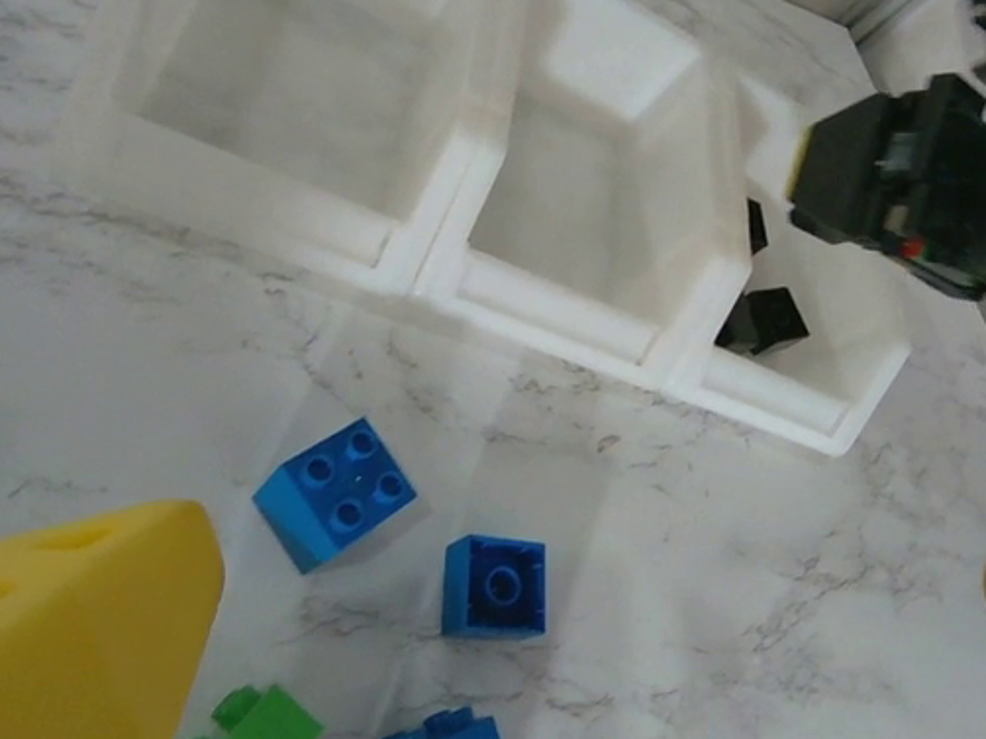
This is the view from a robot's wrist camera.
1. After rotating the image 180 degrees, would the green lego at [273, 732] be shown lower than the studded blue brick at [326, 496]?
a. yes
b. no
b
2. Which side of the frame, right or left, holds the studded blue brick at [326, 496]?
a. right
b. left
b
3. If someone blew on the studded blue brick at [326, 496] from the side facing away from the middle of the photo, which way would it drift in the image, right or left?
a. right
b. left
a
